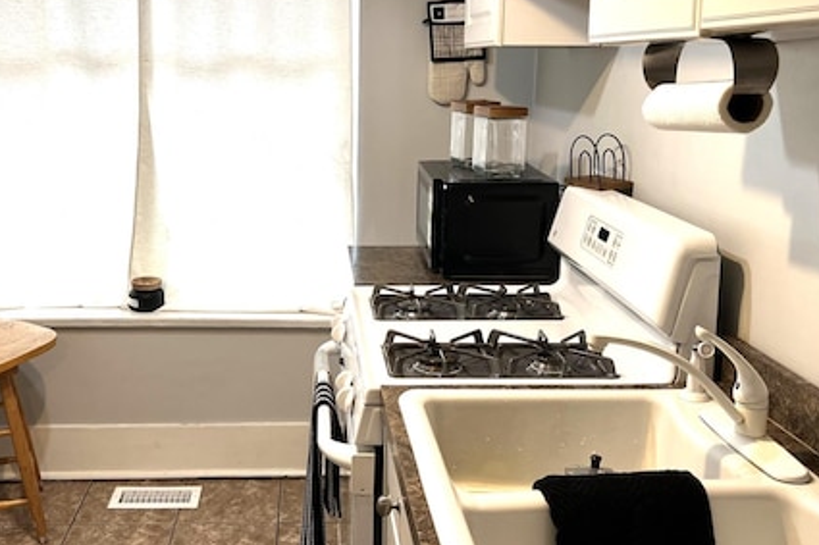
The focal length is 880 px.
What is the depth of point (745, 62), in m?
1.137
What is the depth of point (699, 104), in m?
1.156
